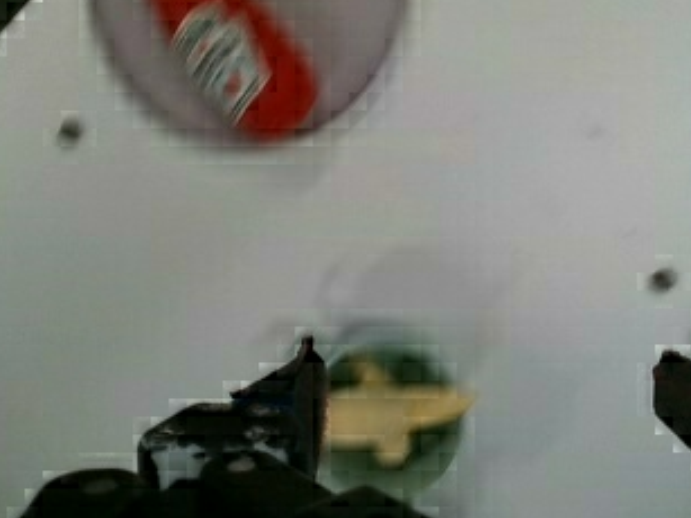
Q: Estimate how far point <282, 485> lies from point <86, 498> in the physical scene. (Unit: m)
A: 0.026 meters
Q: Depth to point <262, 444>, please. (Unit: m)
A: 0.109 meters
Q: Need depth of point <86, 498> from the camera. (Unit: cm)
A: 9.3 centimeters
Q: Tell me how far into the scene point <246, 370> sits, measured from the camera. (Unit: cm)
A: 53.9 centimeters
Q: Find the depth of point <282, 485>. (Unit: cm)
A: 9.7 centimeters
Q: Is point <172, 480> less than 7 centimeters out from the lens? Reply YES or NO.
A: NO
